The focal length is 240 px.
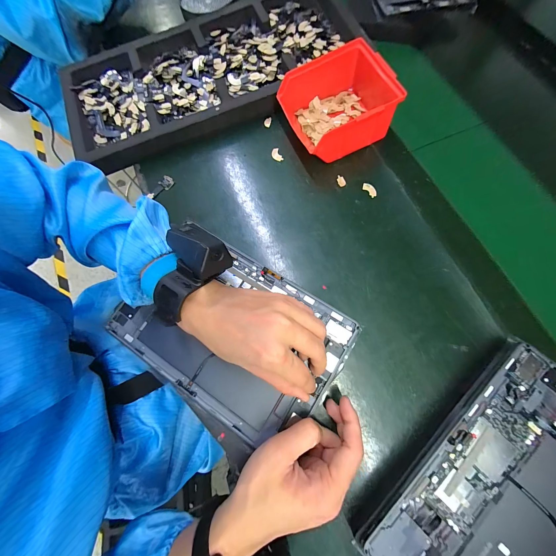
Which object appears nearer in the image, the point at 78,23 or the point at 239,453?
the point at 239,453

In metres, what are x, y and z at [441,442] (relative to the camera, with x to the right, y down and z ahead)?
(0.159, 0.160, 0.229)

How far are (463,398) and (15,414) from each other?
0.40m

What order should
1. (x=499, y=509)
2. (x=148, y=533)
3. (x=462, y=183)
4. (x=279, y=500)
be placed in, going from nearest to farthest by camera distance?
1. (x=279, y=500)
2. (x=499, y=509)
3. (x=148, y=533)
4. (x=462, y=183)

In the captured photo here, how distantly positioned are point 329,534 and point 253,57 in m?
0.65

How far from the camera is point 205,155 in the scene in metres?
0.37

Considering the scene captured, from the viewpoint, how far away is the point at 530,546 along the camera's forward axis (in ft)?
0.67

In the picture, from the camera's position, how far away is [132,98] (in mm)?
384

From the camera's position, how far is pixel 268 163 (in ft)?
1.20

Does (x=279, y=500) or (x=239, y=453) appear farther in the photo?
(x=239, y=453)

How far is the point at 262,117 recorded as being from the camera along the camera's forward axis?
1.233 ft

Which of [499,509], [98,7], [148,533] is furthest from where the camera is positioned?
[98,7]

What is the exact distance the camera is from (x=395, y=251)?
12.31 inches

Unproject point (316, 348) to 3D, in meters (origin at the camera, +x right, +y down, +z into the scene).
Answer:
(0.035, 0.063, 0.211)

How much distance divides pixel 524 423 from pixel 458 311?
116mm

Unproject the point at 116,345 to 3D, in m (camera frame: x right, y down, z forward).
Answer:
(-0.247, 0.104, 0.362)

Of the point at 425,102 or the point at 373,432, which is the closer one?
the point at 373,432

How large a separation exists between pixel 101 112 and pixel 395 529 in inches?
25.72

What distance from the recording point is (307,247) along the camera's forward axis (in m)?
0.32

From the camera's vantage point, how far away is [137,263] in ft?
0.74

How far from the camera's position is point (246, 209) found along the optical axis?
1.139 ft

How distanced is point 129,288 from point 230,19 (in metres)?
0.50

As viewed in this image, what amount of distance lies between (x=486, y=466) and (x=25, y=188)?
505 mm
